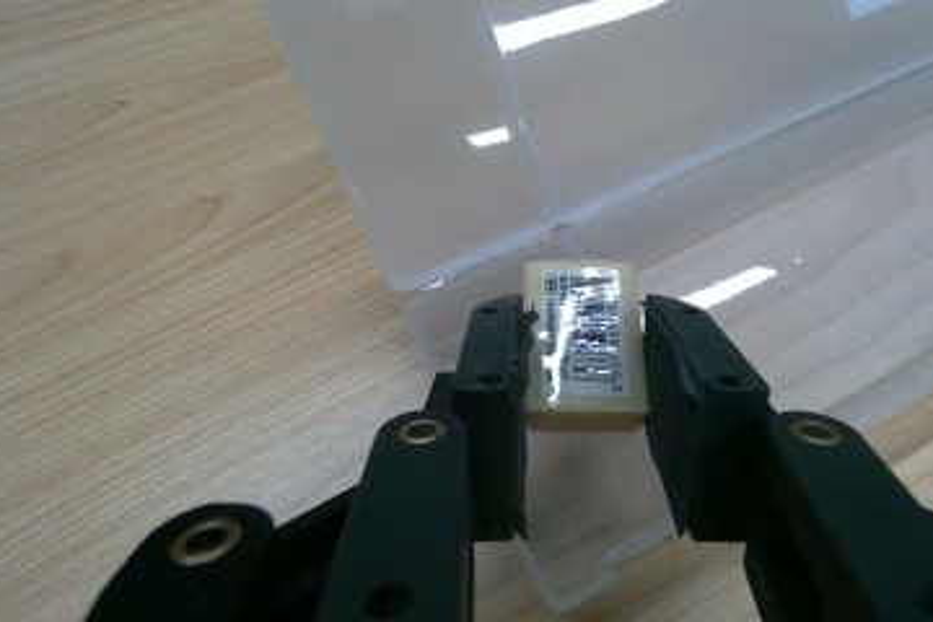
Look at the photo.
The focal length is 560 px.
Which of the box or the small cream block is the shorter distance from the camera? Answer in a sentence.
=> The closer one is the small cream block.
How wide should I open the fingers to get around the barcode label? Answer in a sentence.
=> I'd put it at 0.6 in.
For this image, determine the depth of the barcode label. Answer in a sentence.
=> I'd estimate 4.0 in.
